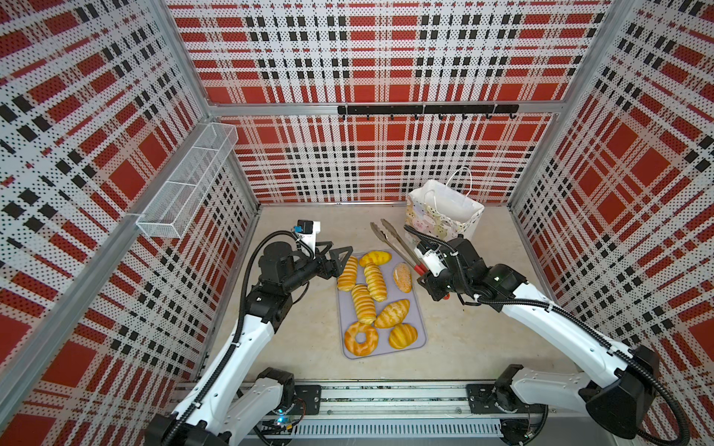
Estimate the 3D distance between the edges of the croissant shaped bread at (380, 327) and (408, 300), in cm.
12.7
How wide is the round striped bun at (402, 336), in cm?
8.2
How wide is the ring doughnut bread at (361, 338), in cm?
10.5
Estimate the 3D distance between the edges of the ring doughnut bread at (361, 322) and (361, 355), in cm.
9.4
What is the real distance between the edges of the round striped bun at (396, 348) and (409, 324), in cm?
8.1
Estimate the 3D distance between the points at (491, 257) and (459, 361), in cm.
42.6
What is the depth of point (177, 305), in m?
0.786
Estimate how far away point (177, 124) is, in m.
0.792
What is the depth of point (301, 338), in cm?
85.9
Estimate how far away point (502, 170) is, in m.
1.149
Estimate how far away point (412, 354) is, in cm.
83.1
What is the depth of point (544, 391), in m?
0.554
